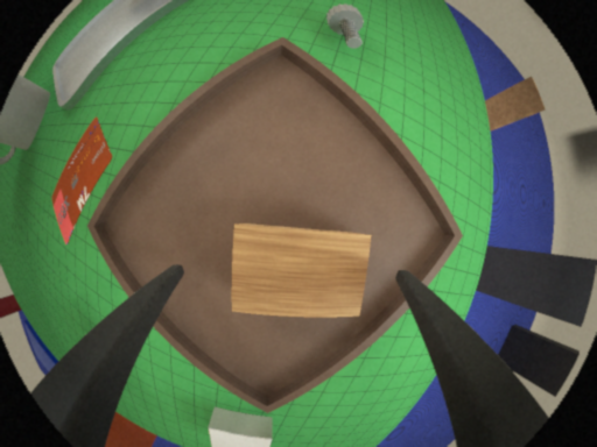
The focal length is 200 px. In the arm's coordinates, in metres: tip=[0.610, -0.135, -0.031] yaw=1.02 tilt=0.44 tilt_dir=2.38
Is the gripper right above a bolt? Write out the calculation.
Bolt: at (346, 21)
Going straight down, the gripper lands at: (285, 270)
Error right in the image ≈ 0.033 m
Error up in the image ≈ 0.148 m
Image right, in the arm's axes = (cos(yaw), sin(yaw)) = (cos(1.02), sin(1.02)) = (0.523, 0.852)
Image up, in the arm's axes = (-sin(yaw), cos(yaw)) = (-0.852, 0.523)
Move = error right × image right + error up × image up = 0.033 × (0.523, 0.852) + 0.148 × (-0.852, 0.523) = (-0.109, 0.106) m
New position = tip + move = (0.610, -0.135) + (-0.109, 0.106) = (0.501, -0.029) m
Distance to move = √((-0.109)² + 0.106²) = 0.152 m
Lined up (within 0.02 m)? 0.152 ≥ 0.02, so no
